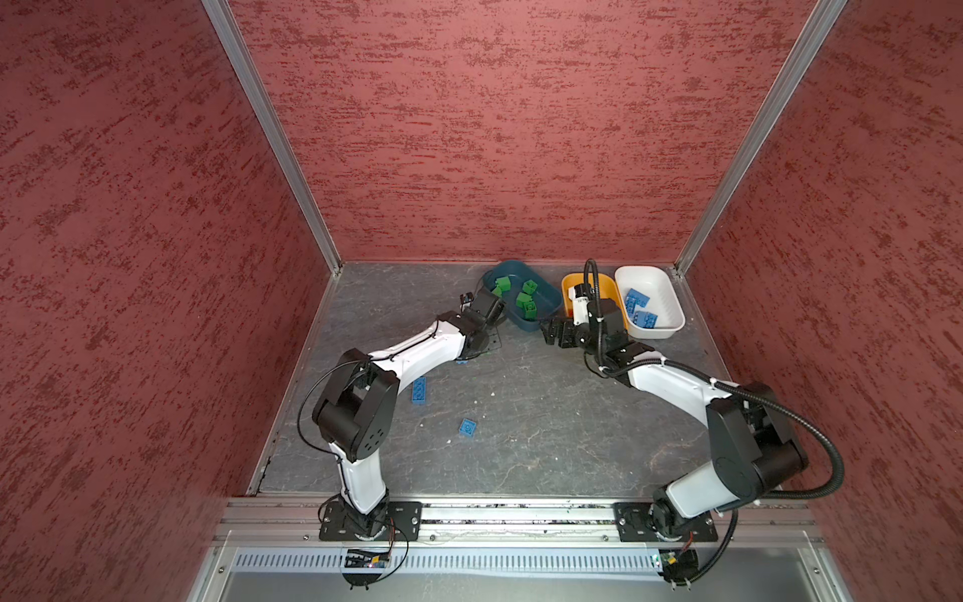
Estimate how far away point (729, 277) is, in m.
1.029
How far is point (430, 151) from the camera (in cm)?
95.0
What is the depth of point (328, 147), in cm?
95.5
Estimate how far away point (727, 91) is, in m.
0.841
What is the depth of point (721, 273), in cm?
106.4
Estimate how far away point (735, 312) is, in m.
1.010
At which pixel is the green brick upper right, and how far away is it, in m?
(523, 300), 1.106 m
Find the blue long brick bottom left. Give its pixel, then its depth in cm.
(467, 427), 87.5 cm
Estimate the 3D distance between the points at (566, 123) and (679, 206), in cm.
45.7
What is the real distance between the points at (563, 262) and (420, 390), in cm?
66.4
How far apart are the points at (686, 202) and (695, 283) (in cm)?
28.5
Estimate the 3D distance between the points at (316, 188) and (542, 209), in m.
0.665
